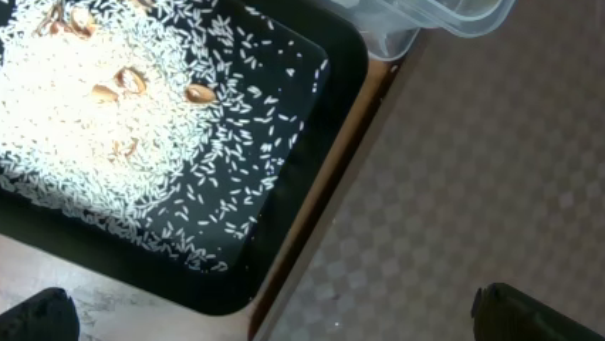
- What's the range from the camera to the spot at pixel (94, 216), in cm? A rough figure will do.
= 28
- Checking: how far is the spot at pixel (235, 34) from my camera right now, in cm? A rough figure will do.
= 29
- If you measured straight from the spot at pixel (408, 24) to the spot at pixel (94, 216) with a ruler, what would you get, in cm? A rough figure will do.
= 23
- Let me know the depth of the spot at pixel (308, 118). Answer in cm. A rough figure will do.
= 31
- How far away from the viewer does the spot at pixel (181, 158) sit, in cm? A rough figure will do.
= 29
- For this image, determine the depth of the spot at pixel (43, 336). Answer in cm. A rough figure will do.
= 8
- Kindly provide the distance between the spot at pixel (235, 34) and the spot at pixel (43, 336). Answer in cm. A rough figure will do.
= 23
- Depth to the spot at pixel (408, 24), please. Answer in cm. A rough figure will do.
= 28
